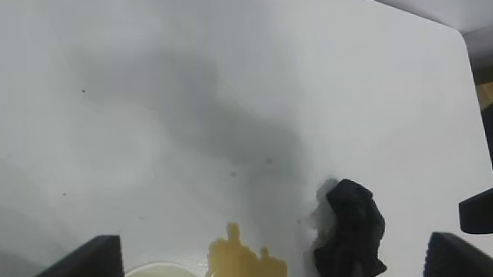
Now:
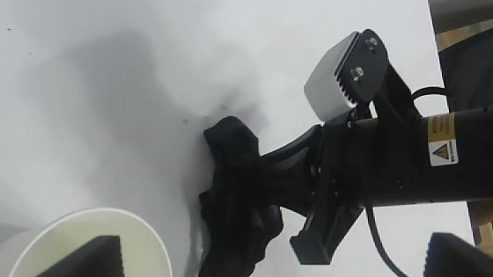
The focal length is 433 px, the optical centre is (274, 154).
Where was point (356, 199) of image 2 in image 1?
moved
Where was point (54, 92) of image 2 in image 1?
[118, 148]
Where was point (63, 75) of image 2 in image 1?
[127, 132]
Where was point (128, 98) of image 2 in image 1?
[182, 154]
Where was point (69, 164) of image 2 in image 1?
[127, 215]
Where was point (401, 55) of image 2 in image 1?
[442, 110]
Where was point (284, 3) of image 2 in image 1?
[329, 63]
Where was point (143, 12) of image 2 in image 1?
[200, 74]
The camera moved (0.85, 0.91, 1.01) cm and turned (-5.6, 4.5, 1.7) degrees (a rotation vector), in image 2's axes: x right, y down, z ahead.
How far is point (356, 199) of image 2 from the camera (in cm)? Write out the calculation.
Same point in image 1: it moved, so can't triangulate
Estimated depth ≈ 26.9 cm
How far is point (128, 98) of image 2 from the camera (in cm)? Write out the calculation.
Same point in image 1: (182, 154)
Lens distortion: small
Without the rotation = (182, 154) rotated by (5.6, -4.5, -1.7) degrees = (145, 114)
Shift in x = 145 - 128 = 17 px
Pixels from centre = 145 - 274 = -129 px
Depth = (focal length * move right - pixels from centre * move ahead) / shift = (433 * 0.85 - (-129) * 1.01) / 17 = (368.05 - (-130.29)) / 17 = 498.34 / 17 = 29.3 cm
